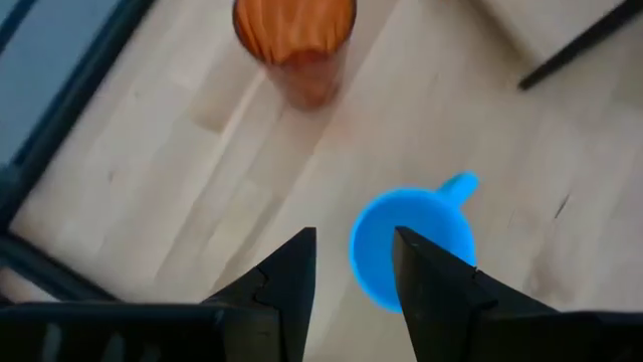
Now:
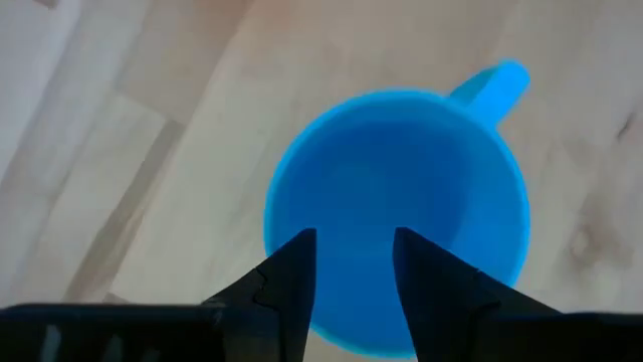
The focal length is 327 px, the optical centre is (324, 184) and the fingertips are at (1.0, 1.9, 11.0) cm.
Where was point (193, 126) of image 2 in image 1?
[288, 200]
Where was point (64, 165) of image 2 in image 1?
[216, 217]
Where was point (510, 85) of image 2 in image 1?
[469, 184]
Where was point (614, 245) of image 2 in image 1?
[557, 285]
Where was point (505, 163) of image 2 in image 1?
[464, 228]
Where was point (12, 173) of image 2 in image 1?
[188, 222]
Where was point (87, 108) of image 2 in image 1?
[230, 187]
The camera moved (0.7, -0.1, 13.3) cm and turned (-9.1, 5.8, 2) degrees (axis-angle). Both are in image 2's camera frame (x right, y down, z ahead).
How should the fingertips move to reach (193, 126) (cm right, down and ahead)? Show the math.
Same point in image 1: (288, 200)
Lens distortion: small
Corrected for the turn = (288, 200) rotated by (9.1, -5.8, -2) degrees = (253, 150)
Disparity in x = 253 - 193 = 60 px
Pixels from centre = 253 - 324 = -71 px
Depth = (focal length * move right - pixels from centre * move ahead) / disparity = (327 * 0.7 - (-71) * 13.3) / 60 = (228.9 - (-944.3)) / 60 = 1173.2 / 60 = 19.6 cm
Right of the camera = (x - centre x) * depth / focal length = (193 - 324) * 19.6 / 327 = -7.9 cm
Down from the camera = (y - centre y) * depth / focal length = (126 - 184) * 19.6 / 327 = -3.5 cm
From the fingertips = (right, down, depth) - fingertips = (-7.9, -3.5, 19.6) - (1.0, 1.9, 11.0) = (-8.9, -5.4, 8.6) cm
Would the fingertips close on that exact spot? no
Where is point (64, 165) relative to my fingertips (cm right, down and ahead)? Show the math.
Same point in image 1: (216, 217)
Lens distortion: small
Corrected for the turn = (216, 217) rotated by (9.1, -5.8, -2) degrees = (179, 170)
Disparity in x = 179 - 64 = 115 px
Pixels from centre = 179 - 324 = -145 px
Depth = (focal length * move right - pixels from centre * move ahead) / disparity = (327 * 0.7 - (-145) * 13.3) / 115 = (228.9 - (-1928.5)) / 115 = 2157.4 / 115 = 18.8 cm
Right of the camera ~ -15.2 cm
Down from the camera ~ -1.1 cm
From the fingertips = (right, down, depth) - fingertips = (-15.2, -1.1, 18.8) - (1.0, 1.9, 11.0) = (-16.2, -3.0, 7.8) cm
Would the fingertips close on that exact spot? no
